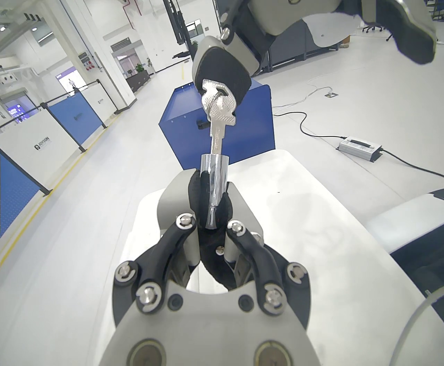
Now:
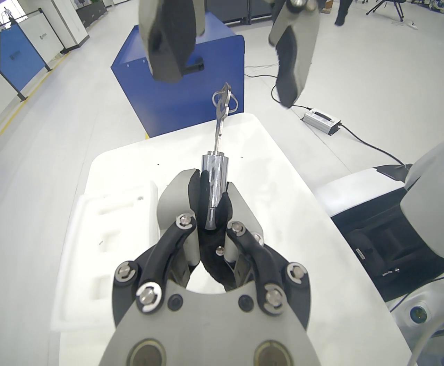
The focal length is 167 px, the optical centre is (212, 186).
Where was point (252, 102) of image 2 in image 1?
[282, 138]
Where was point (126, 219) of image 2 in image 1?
hidden
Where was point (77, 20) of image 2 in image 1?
[127, 87]
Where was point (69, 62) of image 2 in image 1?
[121, 120]
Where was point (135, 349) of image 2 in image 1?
on the gripper
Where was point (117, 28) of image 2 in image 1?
[158, 91]
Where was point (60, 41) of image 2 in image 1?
[113, 104]
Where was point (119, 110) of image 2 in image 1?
[160, 156]
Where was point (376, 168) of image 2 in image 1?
[432, 193]
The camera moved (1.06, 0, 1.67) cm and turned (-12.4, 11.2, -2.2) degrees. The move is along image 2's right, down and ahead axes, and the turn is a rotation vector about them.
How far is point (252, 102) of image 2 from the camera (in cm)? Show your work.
Same point in image 1: (282, 138)
Lens distortion: small
Without the rotation = (282, 138) rotated by (12.4, -11.2, 2.2) degrees = (253, 102)
Disparity in x = 253 - 252 = 1 px, too small to triangulate
Estimated depth ≈ 165.8 cm
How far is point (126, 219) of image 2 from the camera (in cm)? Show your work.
Same point in image 1: hidden, so can't triangulate
Estimated depth ≈ 38.3 cm
